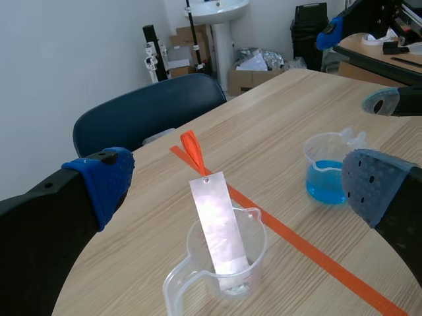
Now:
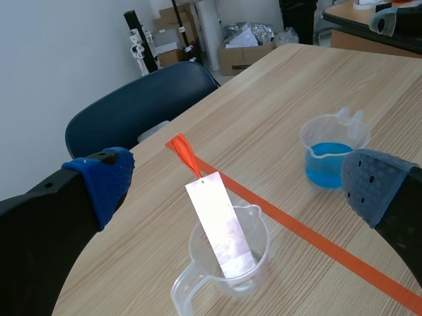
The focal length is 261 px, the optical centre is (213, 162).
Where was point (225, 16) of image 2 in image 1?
[238, 40]
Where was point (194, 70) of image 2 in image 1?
[206, 82]
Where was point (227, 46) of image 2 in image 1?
[237, 68]
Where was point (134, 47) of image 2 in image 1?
[148, 59]
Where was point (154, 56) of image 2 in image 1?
[166, 69]
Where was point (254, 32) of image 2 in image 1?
[265, 58]
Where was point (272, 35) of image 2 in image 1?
[282, 63]
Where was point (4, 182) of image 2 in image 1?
[4, 172]
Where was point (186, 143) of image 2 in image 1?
[194, 140]
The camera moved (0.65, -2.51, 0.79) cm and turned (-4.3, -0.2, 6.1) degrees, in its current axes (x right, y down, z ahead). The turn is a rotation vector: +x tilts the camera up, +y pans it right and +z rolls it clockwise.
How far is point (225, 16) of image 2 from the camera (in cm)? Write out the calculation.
Match in image 1: (238, 40)
Lens distortion: small
Without the rotation = (238, 40) rotated by (4.3, 0.2, -6.1) degrees = (225, 13)
Disparity in y = 13 - 16 = -3 px, too small to triangulate
Estimated depth ≈ 250.6 cm
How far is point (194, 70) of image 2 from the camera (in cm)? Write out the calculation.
Match in image 1: (206, 82)
Lens distortion: small
Without the rotation = (206, 82) rotated by (4.3, 0.2, -6.1) degrees = (197, 61)
Disparity in y = 61 - 70 = -9 px, too small to triangulate
Estimated depth ≈ 75.3 cm
